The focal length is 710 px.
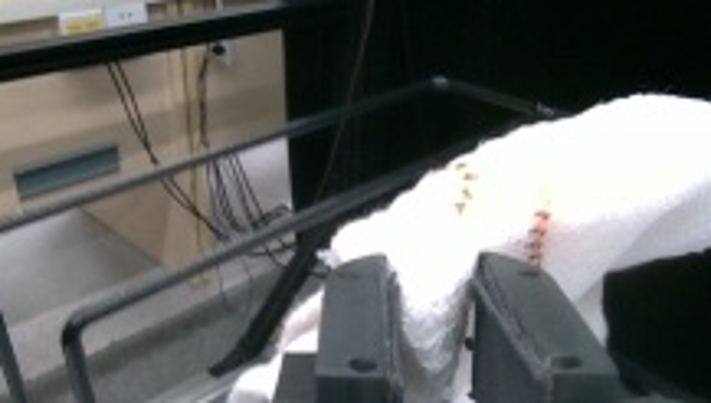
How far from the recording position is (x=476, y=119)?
133.8cm

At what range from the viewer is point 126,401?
1359 millimetres

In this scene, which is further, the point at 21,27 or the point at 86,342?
the point at 86,342

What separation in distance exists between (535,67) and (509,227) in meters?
1.256

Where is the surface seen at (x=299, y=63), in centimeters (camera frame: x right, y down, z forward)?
(-10.6, -25.8, 138.4)

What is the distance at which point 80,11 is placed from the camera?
126.8cm

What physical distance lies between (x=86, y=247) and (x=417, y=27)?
1041mm

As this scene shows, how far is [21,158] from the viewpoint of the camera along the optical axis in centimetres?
131.0

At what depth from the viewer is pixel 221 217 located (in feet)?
5.607

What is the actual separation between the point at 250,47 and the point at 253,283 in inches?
22.03

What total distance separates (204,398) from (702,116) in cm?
134.3

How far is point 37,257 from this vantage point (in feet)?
5.903

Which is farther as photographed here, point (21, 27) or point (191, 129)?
point (191, 129)

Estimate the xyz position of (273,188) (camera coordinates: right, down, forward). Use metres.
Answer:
(-0.229, -0.033, 2.001)

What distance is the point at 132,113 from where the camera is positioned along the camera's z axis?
1.431 metres

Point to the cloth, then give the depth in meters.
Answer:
[581, 194], 0.126 meters

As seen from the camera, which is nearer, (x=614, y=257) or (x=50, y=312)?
(x=614, y=257)

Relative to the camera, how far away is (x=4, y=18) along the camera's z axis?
1179 millimetres
